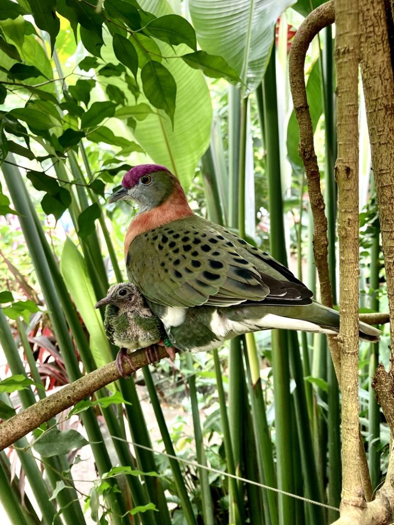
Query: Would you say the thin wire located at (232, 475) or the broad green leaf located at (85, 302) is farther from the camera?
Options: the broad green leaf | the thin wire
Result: the broad green leaf
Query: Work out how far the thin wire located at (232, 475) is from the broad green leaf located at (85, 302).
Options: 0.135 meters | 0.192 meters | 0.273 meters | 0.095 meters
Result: 0.273 meters
